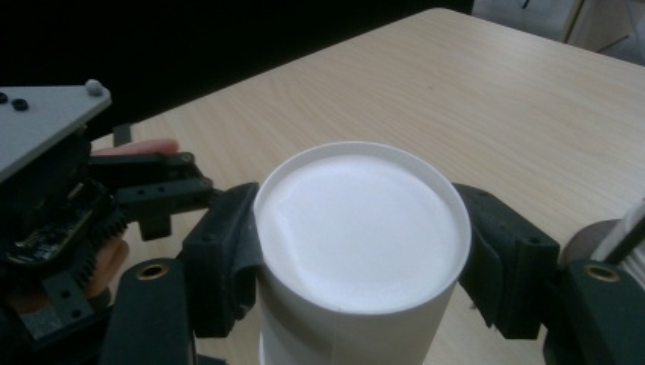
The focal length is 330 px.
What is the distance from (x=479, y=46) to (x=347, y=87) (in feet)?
0.68

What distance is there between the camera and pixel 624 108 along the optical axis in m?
0.34

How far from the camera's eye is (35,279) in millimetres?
134

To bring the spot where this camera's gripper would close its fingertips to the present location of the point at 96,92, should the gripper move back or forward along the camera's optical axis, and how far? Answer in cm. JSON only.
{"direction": "forward", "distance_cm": 2.4}

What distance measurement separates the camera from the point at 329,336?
0.07 m

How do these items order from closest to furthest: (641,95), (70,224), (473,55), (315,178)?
(315,178), (70,224), (641,95), (473,55)

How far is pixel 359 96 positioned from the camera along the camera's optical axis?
1.328 feet

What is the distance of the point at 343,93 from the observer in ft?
1.35

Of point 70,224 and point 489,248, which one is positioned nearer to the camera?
point 489,248

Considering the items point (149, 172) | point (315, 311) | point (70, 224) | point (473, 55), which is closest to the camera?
point (315, 311)

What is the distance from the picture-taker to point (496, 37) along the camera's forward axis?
0.47 metres

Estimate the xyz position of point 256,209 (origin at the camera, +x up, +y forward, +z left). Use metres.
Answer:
(-0.007, 0.083, 0.016)

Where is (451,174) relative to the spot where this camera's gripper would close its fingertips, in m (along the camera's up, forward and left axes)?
(0.014, 0.185, -0.108)

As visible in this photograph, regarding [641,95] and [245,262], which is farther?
[641,95]

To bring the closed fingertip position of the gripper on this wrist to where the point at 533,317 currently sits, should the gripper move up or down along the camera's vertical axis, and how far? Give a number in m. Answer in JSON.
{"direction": "down", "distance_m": 0.023}

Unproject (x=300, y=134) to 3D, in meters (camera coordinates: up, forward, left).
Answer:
(0.052, 0.364, 0.024)

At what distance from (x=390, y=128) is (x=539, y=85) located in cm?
18.7

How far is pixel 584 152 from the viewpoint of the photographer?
29.7 cm

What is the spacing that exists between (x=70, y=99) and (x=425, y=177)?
0.14 m

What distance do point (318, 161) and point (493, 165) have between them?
258 mm

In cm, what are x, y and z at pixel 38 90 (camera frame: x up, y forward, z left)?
(3.7, 13.2, 11.3)

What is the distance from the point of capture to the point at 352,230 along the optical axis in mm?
81

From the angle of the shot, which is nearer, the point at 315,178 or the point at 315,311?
the point at 315,311

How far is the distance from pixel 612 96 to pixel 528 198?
0.19 meters

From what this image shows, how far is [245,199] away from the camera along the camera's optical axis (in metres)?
0.09

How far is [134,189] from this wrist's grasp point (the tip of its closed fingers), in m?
0.12

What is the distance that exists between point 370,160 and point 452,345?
162 millimetres
